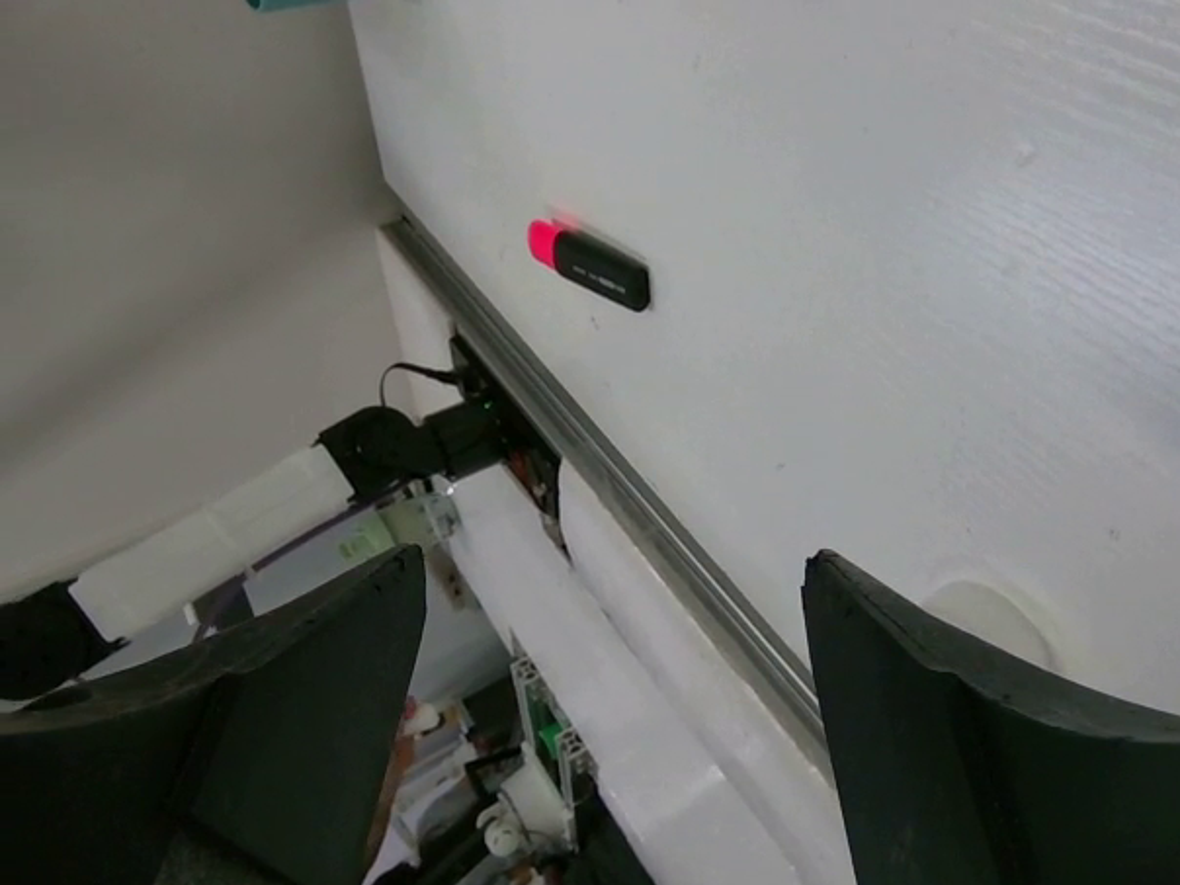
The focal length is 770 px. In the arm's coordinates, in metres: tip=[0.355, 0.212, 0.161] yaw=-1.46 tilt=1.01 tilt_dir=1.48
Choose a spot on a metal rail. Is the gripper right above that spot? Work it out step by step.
Metal rail: pixel (684, 565)
Spot straight below the gripper: (1066, 350)
Offset right in the image ≈ -0.176 m
Offset up in the image ≈ -0.253 m
Image right, in the arm's axes = (cos(yaw), sin(yaw)) = (cos(-1.46), sin(-1.46)) = (0.111, -0.994)
Image up, in the arm's axes = (-sin(yaw), cos(yaw)) = (0.994, 0.111)
Move = offset right * image right + offset up * image up = -0.176 * (0.111, -0.994) + (-0.253) * (0.994, 0.111) = (-0.271, 0.147) m
New position = tip + move = (0.355, 0.212) + (-0.271, 0.147) = (0.084, 0.359) m
Distance to move = sqrt((-0.271)^2 + 0.147^2) = 0.308 m
Lined up (within 0.02 m)? 0.308 >= 0.02, so no
